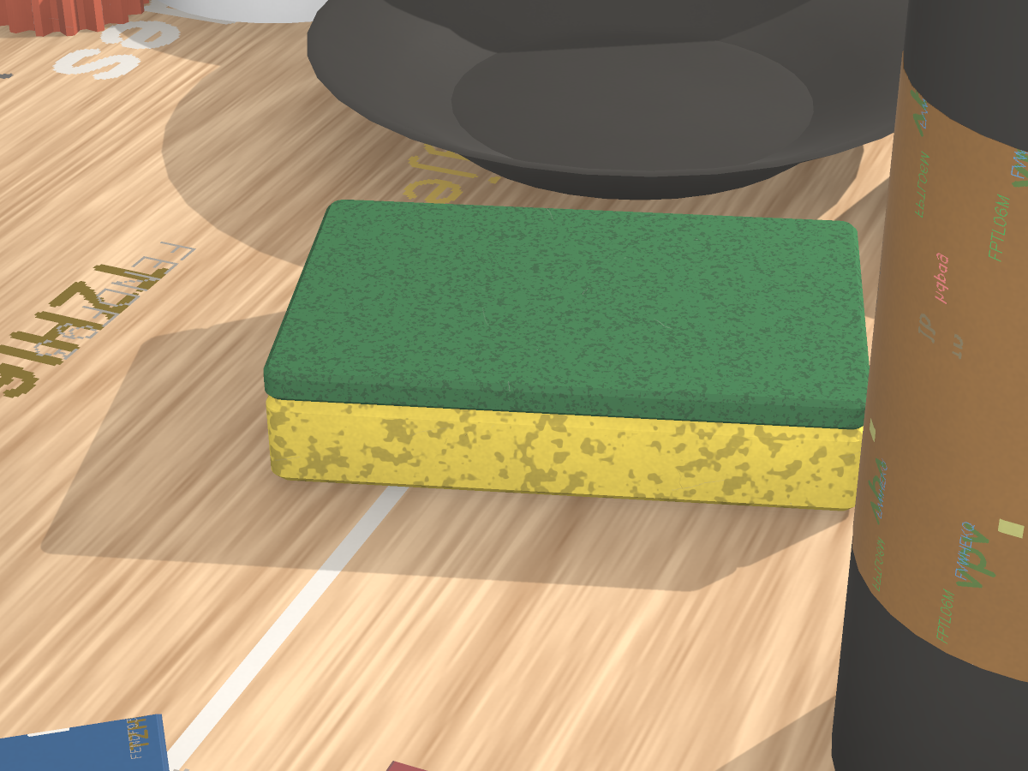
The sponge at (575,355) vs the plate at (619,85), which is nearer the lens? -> The sponge
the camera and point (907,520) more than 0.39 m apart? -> Nope
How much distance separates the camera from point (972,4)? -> 0.233 m
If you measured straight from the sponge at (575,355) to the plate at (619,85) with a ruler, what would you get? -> 0.171 m
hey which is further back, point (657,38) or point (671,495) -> Point (657,38)
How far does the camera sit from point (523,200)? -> 0.479 m
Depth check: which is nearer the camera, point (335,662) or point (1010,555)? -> Point (1010,555)
